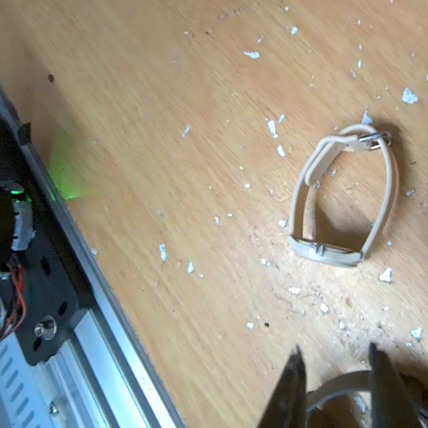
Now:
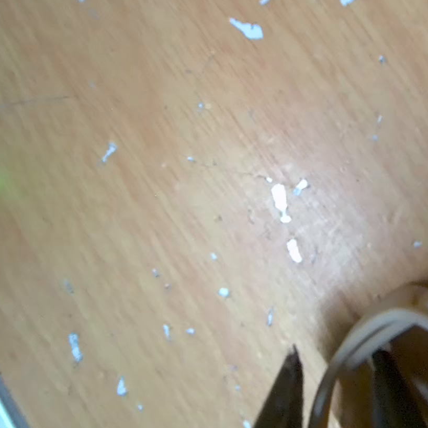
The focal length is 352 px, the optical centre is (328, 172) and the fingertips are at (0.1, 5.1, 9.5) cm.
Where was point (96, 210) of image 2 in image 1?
[178, 164]
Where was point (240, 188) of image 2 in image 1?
[253, 128]
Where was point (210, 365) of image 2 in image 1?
[241, 231]
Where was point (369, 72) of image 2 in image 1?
[306, 58]
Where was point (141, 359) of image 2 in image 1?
[202, 243]
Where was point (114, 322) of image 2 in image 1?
[187, 226]
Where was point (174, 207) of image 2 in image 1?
[220, 149]
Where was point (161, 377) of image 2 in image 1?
[214, 250]
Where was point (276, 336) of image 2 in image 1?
[275, 200]
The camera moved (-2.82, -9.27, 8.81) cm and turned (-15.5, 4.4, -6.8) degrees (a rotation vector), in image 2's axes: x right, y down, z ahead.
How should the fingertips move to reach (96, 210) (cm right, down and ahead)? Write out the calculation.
Same point in image 1: (178, 164)
Lens distortion: small
Corrected for the turn = (178, 164) rotated by (15.5, -4.4, 6.8) degrees = (144, 42)
Shift in y = 42 − 210 = -168 px
Pixels from centre = 42 − 172 = -130 px
Depth = (focal length × move down − pixels from centre × move ahead) ÷ shift = (352 × (-9.27) − (-130) × 8.81) ÷ (-168) = (-3263.04 − (-1145.3)) ÷ (-168) = -2117.74 ÷ (-168) = 12.6 cm
Right of the camera = (x − centre x) × depth ÷ focal length = (96 − 328) × 12.6 ÷ 352 = -8.3 cm
Down from the camera = (y − centre y) × depth ÷ focal length = (210 − 172) × 12.6 ÷ 352 = 1.4 cm
From the fingertips = (right, down, depth) − fingertips = (-8.3, 1.4, 12.6) − (0.1, 5.1, 9.5) = (-8.4, -3.7, 3.1) cm
Is that point where the fingertips would close? no
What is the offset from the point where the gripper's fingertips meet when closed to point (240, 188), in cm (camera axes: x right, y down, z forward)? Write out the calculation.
Same point in image 1: (253, 128)
Lens distortion: small
Corrected for the turn = (253, 128) rotated by (15.5, -4.4, 6.8) degrees = (229, 12)
Shift in y = 12 − 188 = -176 px
Pixels from centre = 12 − 172 = -160 px
Depth = (focal length × move down − pixels from centre × move ahead) ÷ shift = (352 × (-9.27) − (-160) × 8.81) ÷ (-176) = (-3263.04 − (-1409.6)) ÷ (-176) = -1853.44 ÷ (-176) = 10.5 cm
Right of the camera = (x − centre x) × depth ÷ focal length = (240 − 328) × 10.5 ÷ 352 = -2.6 cm
Down from the camera = (y − centre y) × depth ÷ focal length = (188 − 172) × 10.5 ÷ 352 = 0.5 cm
From the fingertips = (right, down, depth) − fingertips = (-2.6, 0.5, 10.5) − (0.1, 5.1, 9.5) = (-2.7, -4.6, 1.0) cm
Is that point where the fingertips would close? no
